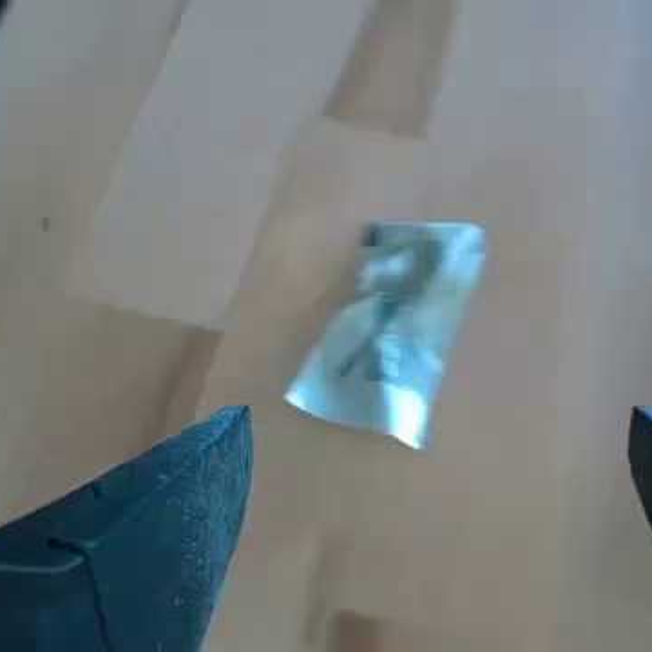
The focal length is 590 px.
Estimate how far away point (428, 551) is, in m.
0.140
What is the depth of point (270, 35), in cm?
18.3
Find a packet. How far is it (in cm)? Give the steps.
Position in the image: (393, 330)
Edges: (353, 424), (421, 221)
Size in the image = √((421 − 353)² + (424 − 221)²) = 214 px
Real size ≈ 5.8 cm
Distance = focal length × real size / size in the image = 590 × 5.8 / 214 = 16.0 cm
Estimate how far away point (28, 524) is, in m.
0.065
